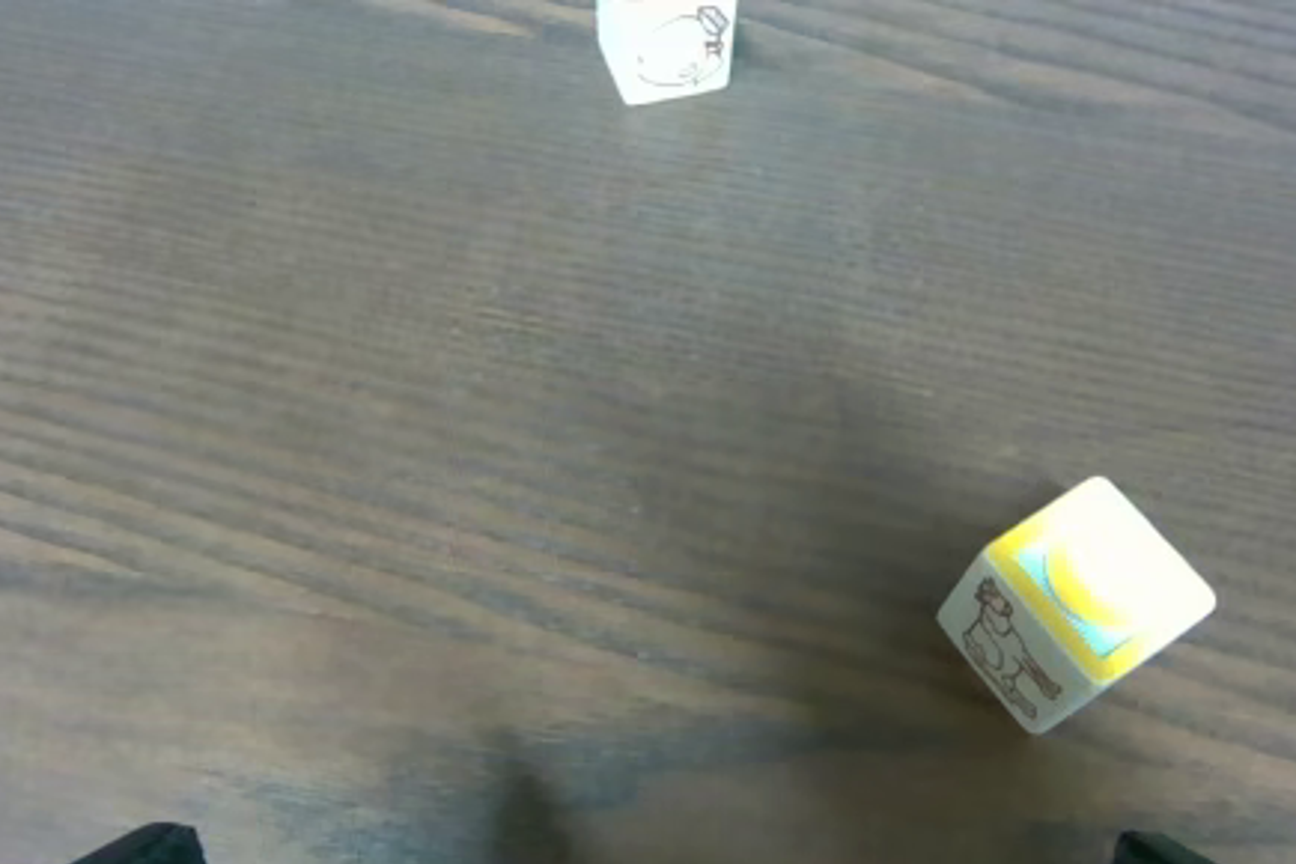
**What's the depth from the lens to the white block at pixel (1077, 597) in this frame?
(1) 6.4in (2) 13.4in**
1

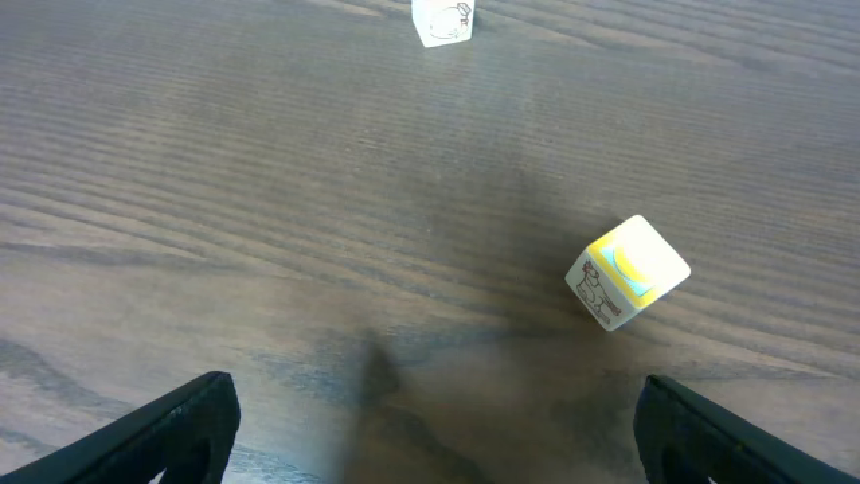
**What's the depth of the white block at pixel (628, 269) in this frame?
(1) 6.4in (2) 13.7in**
1

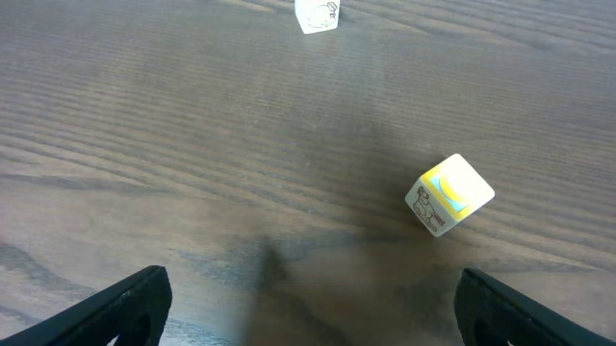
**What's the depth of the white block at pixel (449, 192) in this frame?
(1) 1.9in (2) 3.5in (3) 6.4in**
3

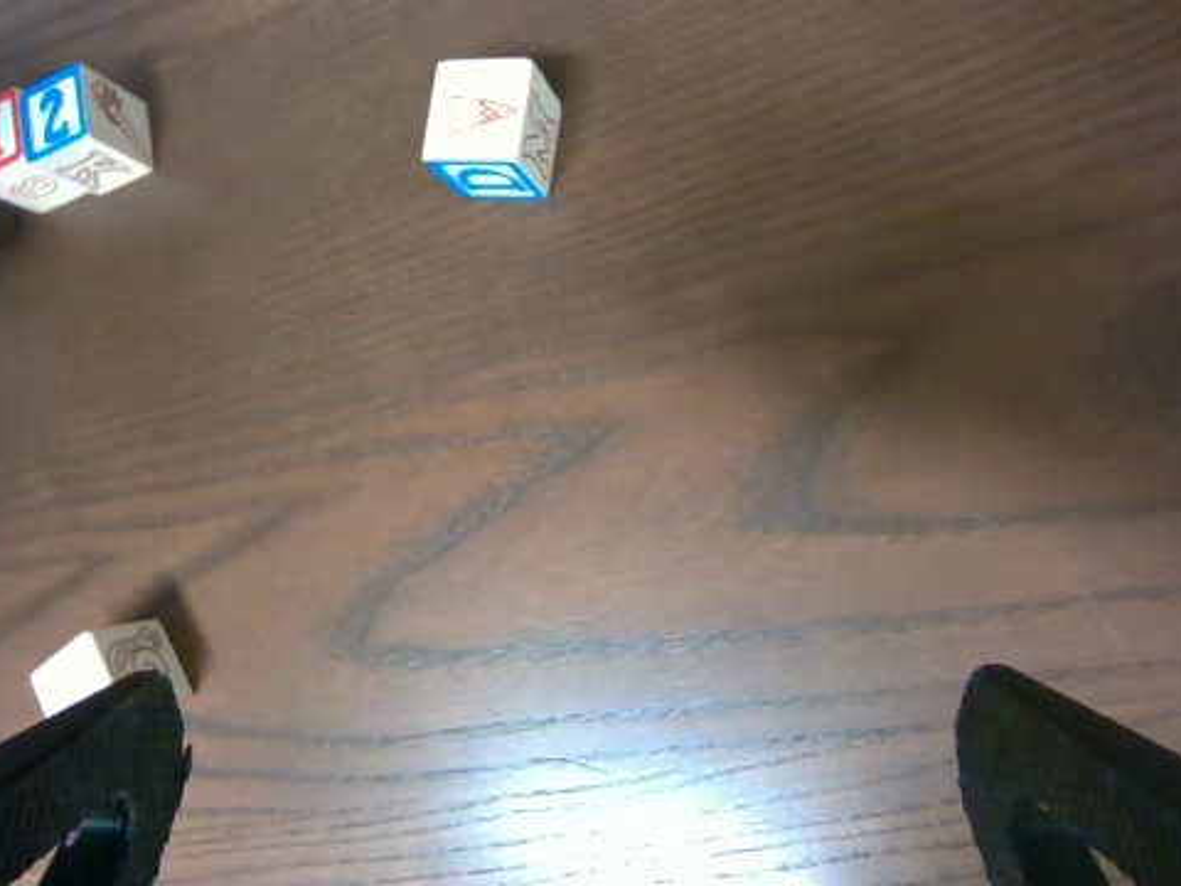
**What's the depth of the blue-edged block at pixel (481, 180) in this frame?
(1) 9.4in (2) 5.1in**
1

